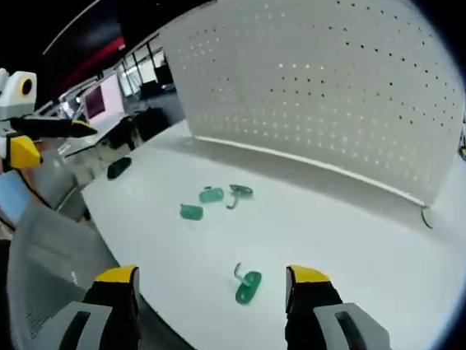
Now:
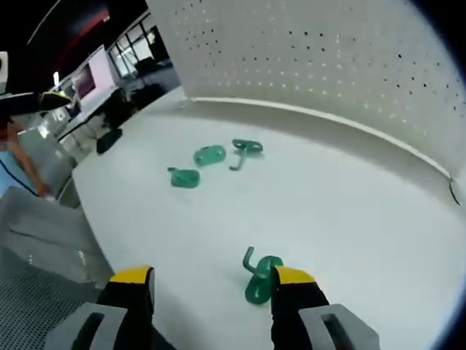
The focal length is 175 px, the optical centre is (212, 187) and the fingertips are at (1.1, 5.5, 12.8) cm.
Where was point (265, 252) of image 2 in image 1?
[251, 268]
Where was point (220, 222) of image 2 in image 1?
[218, 247]
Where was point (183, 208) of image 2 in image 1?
[189, 236]
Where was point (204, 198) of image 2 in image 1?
[205, 229]
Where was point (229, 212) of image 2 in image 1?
[225, 240]
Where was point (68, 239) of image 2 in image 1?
[87, 254]
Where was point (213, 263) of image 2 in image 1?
[213, 275]
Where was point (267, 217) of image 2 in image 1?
[253, 244]
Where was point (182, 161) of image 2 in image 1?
[188, 198]
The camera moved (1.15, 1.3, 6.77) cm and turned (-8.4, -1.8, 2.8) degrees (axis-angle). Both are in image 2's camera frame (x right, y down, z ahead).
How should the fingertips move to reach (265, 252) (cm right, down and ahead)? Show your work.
Match in image 1: (251, 268)
Lens distortion: too large to triangulate
Estimated depth ≈ 14.4 cm
Right of the camera ≈ 4.8 cm
Down from the camera ≈ 5.8 cm
From the fingertips = (right, down, depth) − fingertips = (4.8, 5.8, 14.4) − (1.1, 5.5, 12.8) = (3.7, 0.3, 1.6) cm
Is that point where the fingertips would close? no
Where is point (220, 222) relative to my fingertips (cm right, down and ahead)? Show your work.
Match in image 1: (218, 247)
Lens distortion: small
Without the rotation = (218, 247) rotated by (8.4, 1.8, -2.8) degrees = (225, 219)
Disparity in x = 225 − 220 = 5 px, too small to triangulate
Estimated depth ≈ 17.9 cm
Right of the camera = (x − centre x) × depth / focal length = (220 − 212) × 17.9 / 175 = 0.8 cm
Down from the camera = (y − centre y) × depth / focal length = (222 − 187) × 17.9 / 175 = 3.6 cm
From the fingertips = (right, down, depth) − fingertips = (0.8, 3.6, 17.9) − (1.1, 5.5, 12.8) = (-0.3, -1.9, 5.1) cm
Is that point where the fingertips would close? no
